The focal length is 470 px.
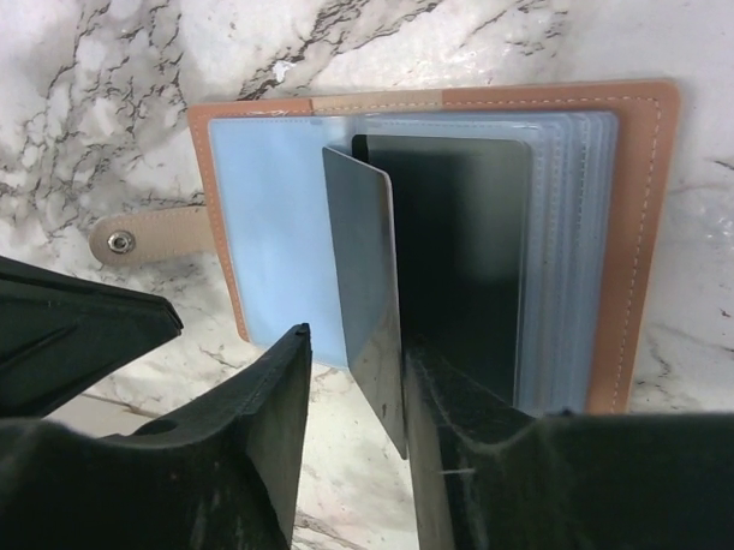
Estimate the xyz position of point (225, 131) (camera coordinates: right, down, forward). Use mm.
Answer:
(-51, -52, 169)

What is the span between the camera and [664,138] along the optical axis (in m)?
0.109

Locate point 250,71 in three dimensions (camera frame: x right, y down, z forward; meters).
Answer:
(-0.041, -0.072, 0.166)

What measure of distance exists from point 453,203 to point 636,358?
0.070 meters

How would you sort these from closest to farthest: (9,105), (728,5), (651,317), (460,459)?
(460,459), (728,5), (651,317), (9,105)

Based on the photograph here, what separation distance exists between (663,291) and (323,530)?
0.219 metres

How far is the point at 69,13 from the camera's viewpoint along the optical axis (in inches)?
7.97

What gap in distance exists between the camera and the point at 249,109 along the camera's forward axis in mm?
167

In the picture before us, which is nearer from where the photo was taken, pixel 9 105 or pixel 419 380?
pixel 419 380

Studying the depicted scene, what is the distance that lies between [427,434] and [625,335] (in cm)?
7.9

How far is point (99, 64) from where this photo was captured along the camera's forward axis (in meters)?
0.206

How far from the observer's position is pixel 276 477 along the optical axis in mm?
99

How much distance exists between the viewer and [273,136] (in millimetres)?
160

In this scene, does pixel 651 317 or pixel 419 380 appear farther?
pixel 651 317

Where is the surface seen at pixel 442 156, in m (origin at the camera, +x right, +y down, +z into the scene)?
(0.019, -0.030, 0.119)

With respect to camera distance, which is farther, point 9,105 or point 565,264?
point 9,105

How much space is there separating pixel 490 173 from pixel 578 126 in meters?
0.022

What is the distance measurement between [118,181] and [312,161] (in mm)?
129

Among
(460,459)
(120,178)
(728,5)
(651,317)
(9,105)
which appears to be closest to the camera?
(460,459)

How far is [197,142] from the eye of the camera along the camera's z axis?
183 millimetres

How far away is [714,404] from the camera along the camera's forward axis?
129mm

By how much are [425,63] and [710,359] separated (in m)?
0.114

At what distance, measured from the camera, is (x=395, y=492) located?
8.49 inches
